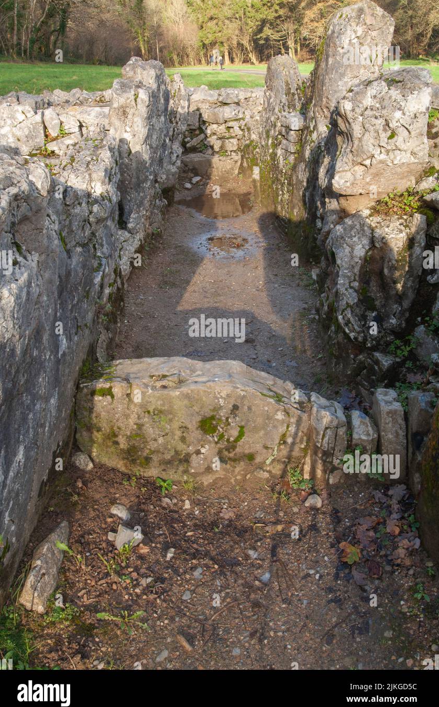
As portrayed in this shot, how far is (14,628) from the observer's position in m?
3.93

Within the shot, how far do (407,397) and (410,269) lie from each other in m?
2.33

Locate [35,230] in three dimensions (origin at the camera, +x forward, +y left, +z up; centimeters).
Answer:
(462, 164, 110)

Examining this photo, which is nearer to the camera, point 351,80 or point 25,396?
point 25,396

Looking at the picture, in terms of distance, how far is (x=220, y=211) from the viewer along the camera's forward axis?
15973 mm

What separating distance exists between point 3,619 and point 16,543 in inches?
21.6

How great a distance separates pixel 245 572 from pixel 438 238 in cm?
504

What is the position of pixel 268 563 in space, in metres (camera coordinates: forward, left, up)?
(4.81, -0.45, -1.94)

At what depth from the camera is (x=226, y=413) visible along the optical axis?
18.0 ft

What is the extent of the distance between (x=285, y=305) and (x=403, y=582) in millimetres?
6798

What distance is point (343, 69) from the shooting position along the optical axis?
10.6m

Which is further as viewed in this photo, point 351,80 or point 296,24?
point 296,24

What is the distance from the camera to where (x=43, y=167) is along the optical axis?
481 centimetres

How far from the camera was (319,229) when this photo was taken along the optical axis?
11062mm

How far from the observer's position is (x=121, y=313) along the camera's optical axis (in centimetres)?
976

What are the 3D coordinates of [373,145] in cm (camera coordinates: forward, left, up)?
(779, -231, 311)

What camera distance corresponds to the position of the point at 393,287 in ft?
24.3

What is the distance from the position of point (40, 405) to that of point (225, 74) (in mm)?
27000

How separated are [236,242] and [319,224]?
3.26 meters

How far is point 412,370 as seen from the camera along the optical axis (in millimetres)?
6906
